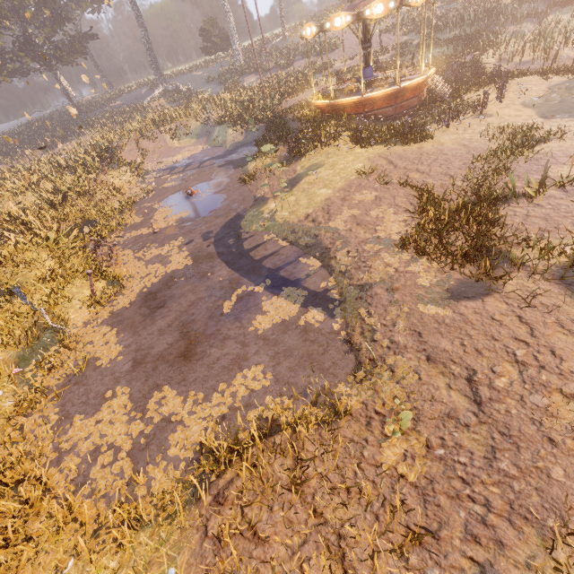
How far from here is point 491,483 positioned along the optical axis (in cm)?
365

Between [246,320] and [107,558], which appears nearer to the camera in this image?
[107,558]

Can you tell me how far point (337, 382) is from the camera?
566 cm

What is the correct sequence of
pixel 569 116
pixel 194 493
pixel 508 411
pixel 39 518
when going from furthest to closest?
pixel 569 116, pixel 39 518, pixel 194 493, pixel 508 411

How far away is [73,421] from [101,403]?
63cm

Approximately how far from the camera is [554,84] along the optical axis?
1448 centimetres

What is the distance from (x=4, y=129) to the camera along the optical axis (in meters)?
52.8

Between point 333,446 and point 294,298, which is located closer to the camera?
point 333,446

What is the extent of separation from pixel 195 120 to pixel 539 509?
104 ft

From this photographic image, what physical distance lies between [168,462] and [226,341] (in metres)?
2.75

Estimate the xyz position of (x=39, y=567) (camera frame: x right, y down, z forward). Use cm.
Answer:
(-371, 420, 430)

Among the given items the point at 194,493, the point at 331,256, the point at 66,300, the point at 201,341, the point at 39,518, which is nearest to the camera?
the point at 194,493

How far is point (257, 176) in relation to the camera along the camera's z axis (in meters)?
15.6

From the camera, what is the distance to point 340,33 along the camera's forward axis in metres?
40.9

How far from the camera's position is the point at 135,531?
4.34 m

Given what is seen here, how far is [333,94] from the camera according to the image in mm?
17328

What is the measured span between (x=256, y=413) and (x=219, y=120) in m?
24.9

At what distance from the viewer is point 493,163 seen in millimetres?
9703

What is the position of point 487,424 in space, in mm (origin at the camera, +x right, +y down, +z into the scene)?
(2884, 1981, 4129)

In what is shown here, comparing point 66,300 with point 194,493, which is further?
point 66,300

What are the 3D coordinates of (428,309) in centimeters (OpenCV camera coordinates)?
(287, 46, 582)

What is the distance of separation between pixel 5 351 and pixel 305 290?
8.74 meters

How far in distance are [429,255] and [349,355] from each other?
3218mm
